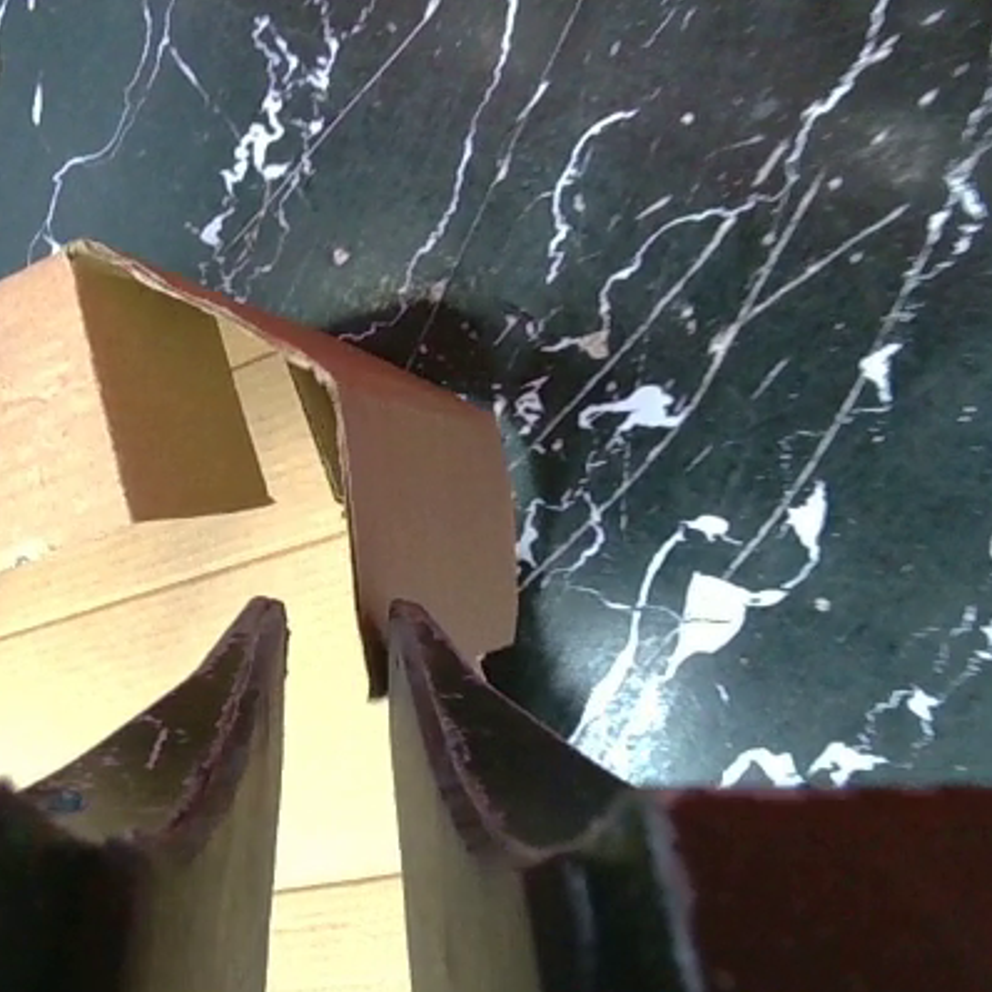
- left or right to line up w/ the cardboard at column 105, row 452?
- left
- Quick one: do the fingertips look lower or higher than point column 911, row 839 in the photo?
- higher
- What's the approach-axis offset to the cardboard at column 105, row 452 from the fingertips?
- 3.1cm
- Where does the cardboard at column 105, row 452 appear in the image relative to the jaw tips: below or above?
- above
